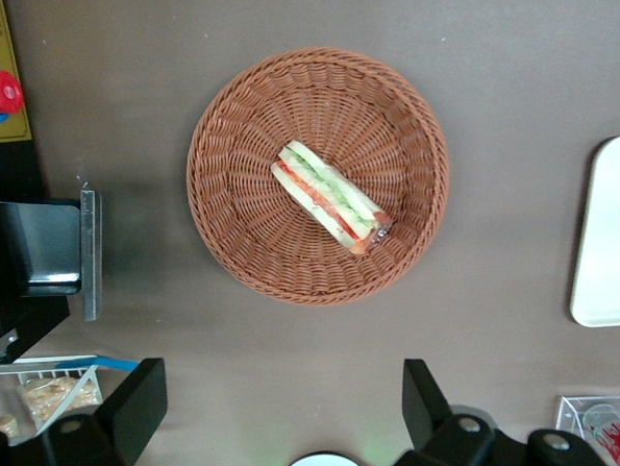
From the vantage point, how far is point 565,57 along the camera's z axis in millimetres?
455

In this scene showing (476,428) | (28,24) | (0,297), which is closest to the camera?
(476,428)

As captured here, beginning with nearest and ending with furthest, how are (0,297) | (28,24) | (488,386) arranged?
(0,297) < (28,24) < (488,386)

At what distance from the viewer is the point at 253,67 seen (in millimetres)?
412

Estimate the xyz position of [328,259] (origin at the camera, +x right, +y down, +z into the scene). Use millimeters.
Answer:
(24, 34, 523)

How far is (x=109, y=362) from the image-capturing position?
579 mm

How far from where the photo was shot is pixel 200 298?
56.2 cm

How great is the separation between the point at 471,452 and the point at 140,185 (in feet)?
1.638

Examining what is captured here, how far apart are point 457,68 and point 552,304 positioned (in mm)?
352

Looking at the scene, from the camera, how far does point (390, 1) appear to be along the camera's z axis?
44.0 centimetres

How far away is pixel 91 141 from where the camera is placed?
49.3 centimetres

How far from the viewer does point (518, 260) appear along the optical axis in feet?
1.765

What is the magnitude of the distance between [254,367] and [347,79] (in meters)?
0.418

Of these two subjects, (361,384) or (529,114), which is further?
(361,384)

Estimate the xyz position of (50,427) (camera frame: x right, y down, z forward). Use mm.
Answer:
(-66, 50, 104)

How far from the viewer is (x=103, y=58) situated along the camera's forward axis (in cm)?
46.3

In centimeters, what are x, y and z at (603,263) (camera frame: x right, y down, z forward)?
(39.7, 4.1, 53.5)

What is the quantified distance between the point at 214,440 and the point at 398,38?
2.089ft

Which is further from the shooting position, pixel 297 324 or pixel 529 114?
pixel 297 324

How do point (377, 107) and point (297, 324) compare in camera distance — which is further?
point (297, 324)

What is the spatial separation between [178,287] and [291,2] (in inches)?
14.99

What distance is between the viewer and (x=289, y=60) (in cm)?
40.7

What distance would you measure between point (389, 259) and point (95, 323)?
1.388ft
